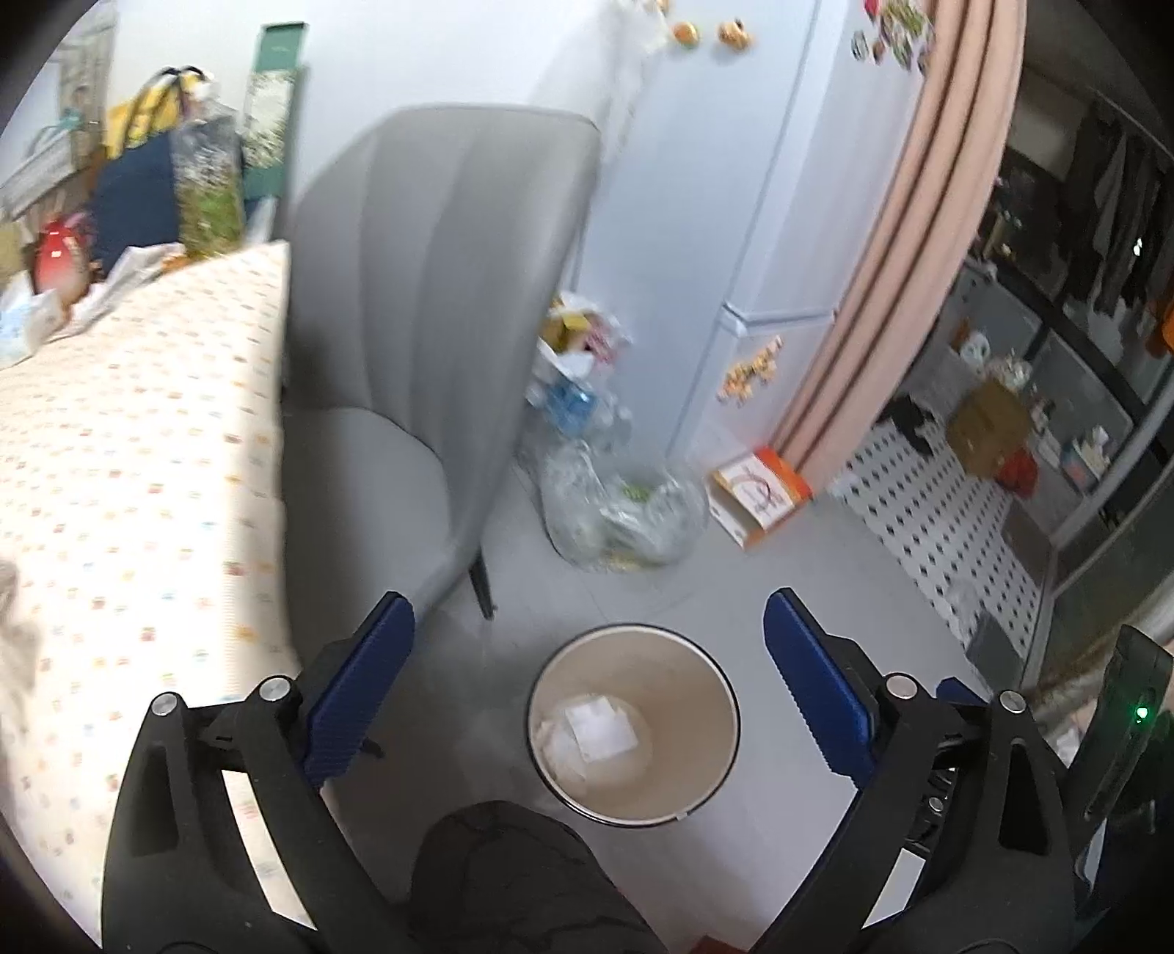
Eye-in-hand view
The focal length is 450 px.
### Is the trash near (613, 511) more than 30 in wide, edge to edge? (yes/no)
no

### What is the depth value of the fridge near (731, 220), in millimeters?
Estimated at 702 mm.

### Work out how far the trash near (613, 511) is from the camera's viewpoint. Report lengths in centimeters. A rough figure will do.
93 cm.

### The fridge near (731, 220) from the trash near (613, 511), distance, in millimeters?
The distance is about 622 mm.

